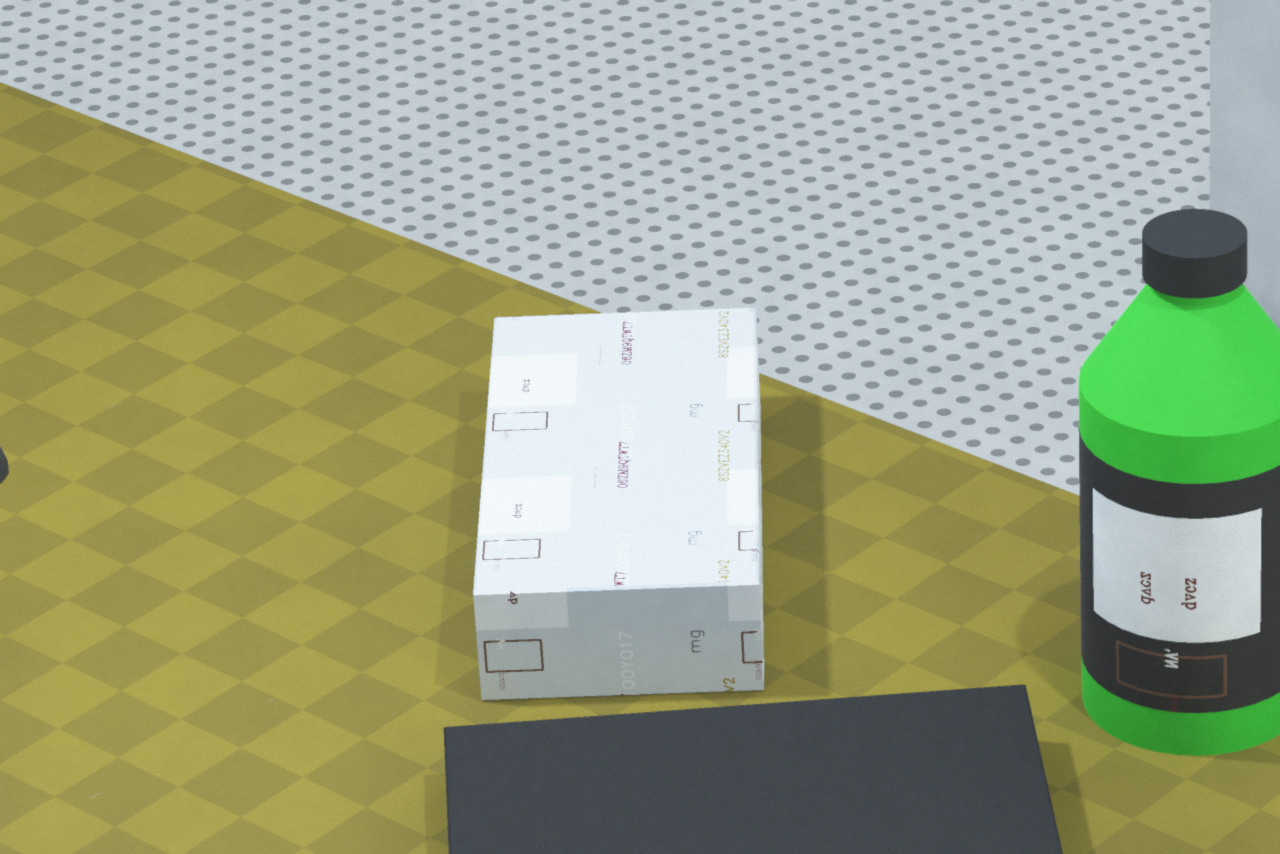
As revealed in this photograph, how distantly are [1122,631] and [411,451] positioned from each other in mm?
291

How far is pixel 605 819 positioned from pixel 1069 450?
1.858 m

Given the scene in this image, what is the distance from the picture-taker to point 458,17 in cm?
392.1

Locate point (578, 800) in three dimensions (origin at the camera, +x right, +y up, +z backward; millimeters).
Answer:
(-18, -107, -1498)

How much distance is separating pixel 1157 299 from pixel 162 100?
2395 millimetres

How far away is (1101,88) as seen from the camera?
3764 millimetres

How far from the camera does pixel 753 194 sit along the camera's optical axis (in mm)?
3649

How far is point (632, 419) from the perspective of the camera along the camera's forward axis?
1648 mm

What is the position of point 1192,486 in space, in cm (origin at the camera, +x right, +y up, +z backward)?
(15.8, -1.7, -149.2)

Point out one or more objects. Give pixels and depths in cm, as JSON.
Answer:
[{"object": "bottle", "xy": [1183, 501], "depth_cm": 149.5}]

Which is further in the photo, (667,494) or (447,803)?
(667,494)

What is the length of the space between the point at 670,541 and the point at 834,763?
0.355ft

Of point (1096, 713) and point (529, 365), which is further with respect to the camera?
point (529, 365)

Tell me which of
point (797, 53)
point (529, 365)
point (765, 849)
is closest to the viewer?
point (765, 849)

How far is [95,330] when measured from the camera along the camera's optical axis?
1.798 meters

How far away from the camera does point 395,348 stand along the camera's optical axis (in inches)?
69.93

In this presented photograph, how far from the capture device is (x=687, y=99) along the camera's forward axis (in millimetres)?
3783

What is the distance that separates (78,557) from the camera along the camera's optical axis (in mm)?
1668
